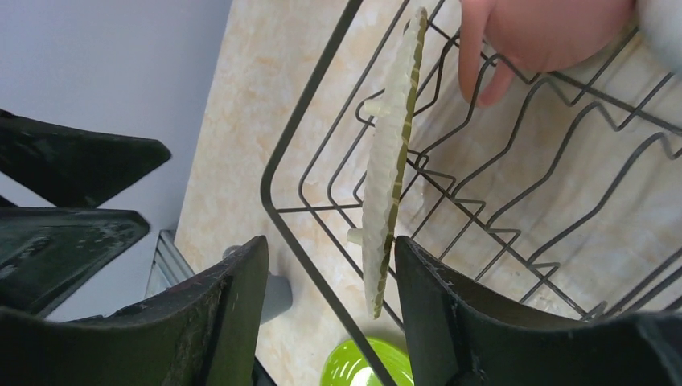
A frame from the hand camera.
Euclidean distance, fingertips → the dish rack at (x=482, y=212)? No need to be exact.
approximately 17 cm

Tell me the sideways offset of the pink cup at (x=548, y=34) relative to the end effector. No need to be exact.
right by 12 cm

How far in the gripper's pointing direction does the pink cup at (x=548, y=34) lie beyond the fingertips? No need to be exact.
approximately 11 cm

